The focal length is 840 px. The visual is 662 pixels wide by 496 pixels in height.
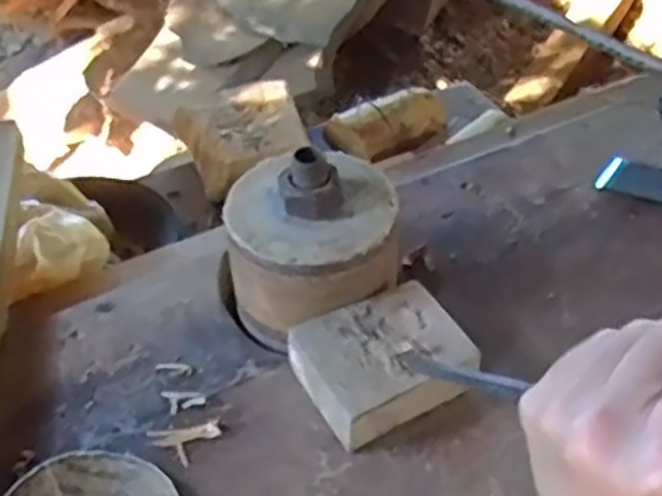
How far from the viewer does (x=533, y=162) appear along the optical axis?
62.3cm

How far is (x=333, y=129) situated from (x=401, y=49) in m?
1.400

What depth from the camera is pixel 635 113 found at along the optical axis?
2.169ft

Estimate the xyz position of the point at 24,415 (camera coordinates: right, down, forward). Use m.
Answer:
(-0.172, 0.094, 0.464)

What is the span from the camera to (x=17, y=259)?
540 millimetres

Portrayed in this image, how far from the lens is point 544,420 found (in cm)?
28.3

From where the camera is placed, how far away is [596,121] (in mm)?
662

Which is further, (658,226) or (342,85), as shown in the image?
(342,85)

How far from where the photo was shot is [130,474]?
43.4cm

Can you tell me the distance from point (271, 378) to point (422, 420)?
3.49 inches

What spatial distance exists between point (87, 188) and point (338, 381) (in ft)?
1.157

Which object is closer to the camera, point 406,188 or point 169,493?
point 169,493

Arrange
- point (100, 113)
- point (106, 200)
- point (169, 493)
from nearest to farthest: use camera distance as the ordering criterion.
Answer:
point (169, 493) → point (106, 200) → point (100, 113)

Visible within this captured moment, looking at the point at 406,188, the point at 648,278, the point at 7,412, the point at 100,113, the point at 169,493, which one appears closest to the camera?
the point at 169,493

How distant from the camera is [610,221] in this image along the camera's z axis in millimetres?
571

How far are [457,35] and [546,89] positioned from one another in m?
0.302

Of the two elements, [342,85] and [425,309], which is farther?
[342,85]

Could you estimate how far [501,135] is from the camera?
2.191ft

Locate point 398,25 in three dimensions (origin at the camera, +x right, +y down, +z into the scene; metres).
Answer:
(0.167, -0.550, 2.072)

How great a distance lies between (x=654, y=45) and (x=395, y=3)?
0.707 metres

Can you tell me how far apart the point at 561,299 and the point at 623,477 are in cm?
28.1

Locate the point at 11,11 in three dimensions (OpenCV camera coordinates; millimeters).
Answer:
(-862, -638, 2231)

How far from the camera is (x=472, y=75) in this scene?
86.98 inches
